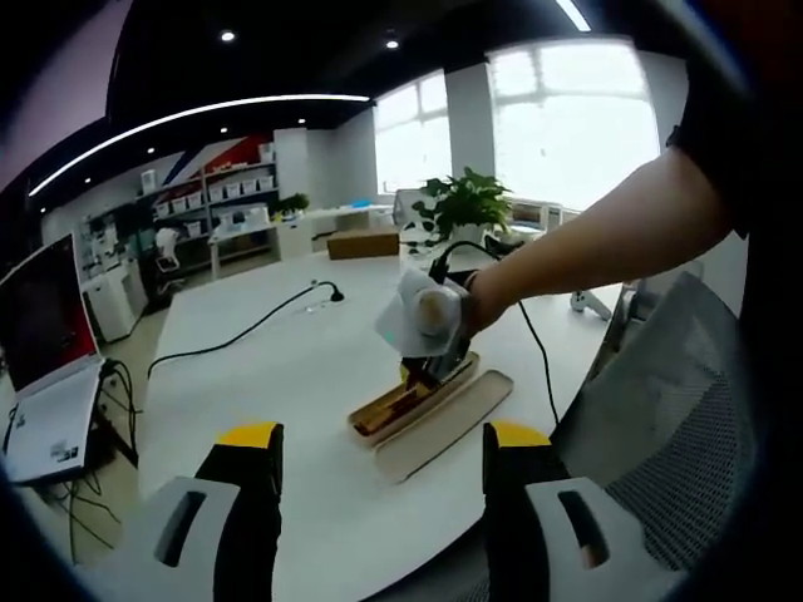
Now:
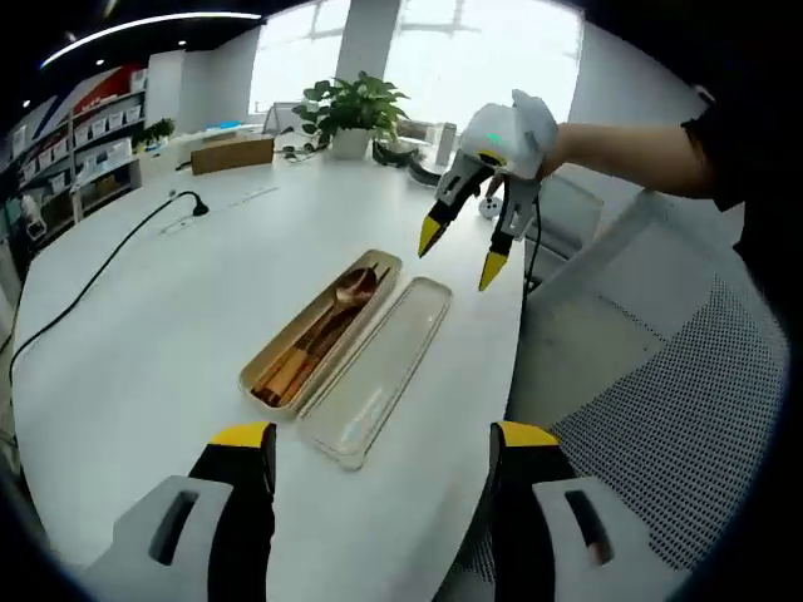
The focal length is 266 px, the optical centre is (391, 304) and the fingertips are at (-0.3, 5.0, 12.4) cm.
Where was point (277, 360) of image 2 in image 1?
[374, 412]
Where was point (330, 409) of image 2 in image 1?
[400, 446]
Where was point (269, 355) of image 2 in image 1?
[369, 410]
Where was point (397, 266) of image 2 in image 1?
[476, 361]
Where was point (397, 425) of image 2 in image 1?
[446, 462]
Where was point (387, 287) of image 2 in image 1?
[464, 375]
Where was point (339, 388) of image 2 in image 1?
[411, 434]
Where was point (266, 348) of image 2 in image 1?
[368, 405]
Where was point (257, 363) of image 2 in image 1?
[361, 412]
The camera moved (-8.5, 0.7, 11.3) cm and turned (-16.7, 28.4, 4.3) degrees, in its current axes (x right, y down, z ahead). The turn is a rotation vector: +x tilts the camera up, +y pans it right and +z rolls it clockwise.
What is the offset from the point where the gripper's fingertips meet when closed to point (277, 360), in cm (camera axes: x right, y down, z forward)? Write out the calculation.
In image 1: (374, 412)
Lens distortion: too large to triangulate
Depth ≈ 20.9 cm
Right of the camera ≈ -9.7 cm
Down from the camera ≈ 4.8 cm
From the fingertips = (right, down, depth) − fingertips = (-9.7, 4.8, 20.9) − (-0.3, 5.0, 12.4) = (-9.4, -0.2, 8.5) cm
Between the fingers? no
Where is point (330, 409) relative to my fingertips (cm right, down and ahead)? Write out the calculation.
In image 1: (400, 446)
Lens distortion: too large to triangulate
Depth ≈ 19.6 cm
Right of the camera ≈ -4.8 cm
Down from the camera ≈ 8.3 cm
From the fingertips = (right, down, depth) − fingertips = (-4.8, 8.3, 19.6) − (-0.3, 5.0, 12.4) = (-4.5, 3.3, 7.2) cm
Between the fingers? no
